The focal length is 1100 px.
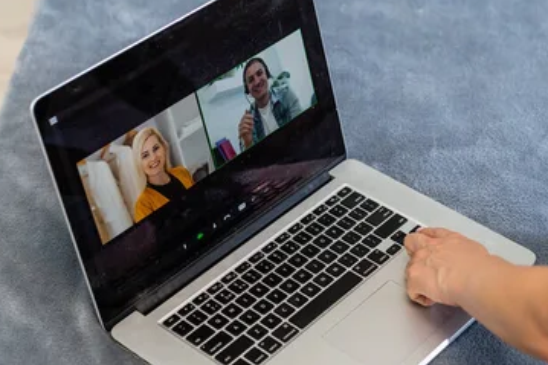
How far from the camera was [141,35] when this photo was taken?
1434 millimetres

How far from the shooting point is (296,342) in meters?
1.02

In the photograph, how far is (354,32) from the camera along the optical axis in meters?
1.43

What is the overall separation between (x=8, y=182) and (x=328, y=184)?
0.35 meters

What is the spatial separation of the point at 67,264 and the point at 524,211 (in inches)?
19.1

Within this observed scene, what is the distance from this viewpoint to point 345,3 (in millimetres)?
1479

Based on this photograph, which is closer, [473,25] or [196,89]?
[196,89]

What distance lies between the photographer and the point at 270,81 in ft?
3.76

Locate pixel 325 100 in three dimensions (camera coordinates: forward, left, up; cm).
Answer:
(120, -6, 9)

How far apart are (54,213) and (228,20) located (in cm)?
29

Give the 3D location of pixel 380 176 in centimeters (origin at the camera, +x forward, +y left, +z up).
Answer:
(121, -12, 1)

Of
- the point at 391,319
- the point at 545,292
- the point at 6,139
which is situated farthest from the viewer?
the point at 6,139

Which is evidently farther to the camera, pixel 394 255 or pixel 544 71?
pixel 544 71

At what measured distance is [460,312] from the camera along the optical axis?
1.05m

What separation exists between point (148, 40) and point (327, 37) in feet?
1.44

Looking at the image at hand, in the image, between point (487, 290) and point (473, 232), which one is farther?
point (473, 232)

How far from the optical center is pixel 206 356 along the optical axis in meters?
1.02

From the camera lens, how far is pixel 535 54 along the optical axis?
1389 mm

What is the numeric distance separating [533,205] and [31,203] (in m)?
0.54

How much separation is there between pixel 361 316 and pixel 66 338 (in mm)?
280

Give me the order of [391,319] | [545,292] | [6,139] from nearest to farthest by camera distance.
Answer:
[545,292] < [391,319] < [6,139]

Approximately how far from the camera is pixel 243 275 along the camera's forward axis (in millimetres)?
1087

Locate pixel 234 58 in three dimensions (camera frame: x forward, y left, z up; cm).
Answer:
(111, 4, 12)
